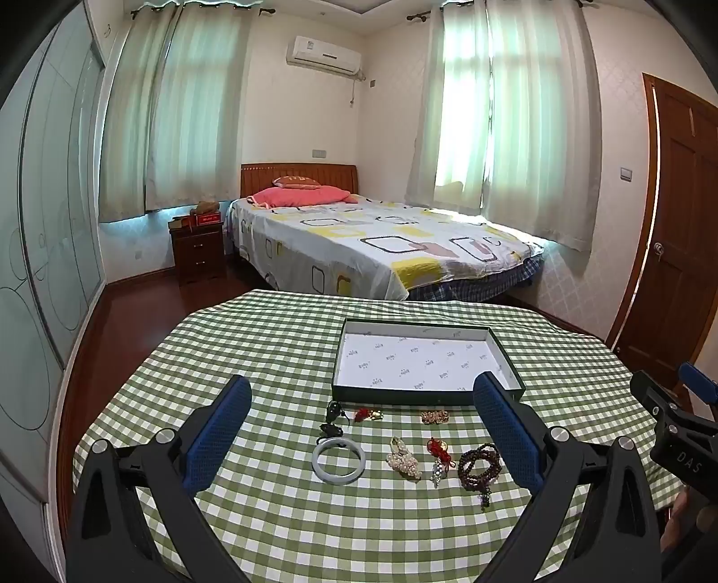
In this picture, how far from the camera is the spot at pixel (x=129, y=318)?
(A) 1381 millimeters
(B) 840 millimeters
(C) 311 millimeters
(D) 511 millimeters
A
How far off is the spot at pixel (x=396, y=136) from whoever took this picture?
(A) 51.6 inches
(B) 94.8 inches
B
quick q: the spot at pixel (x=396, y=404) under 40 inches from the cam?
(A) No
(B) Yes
B
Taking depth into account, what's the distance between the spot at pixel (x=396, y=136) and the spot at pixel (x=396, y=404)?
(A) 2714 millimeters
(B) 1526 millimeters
A
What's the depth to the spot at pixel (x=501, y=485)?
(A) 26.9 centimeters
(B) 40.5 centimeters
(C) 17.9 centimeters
A
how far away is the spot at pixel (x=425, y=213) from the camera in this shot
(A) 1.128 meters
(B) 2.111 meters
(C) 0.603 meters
B
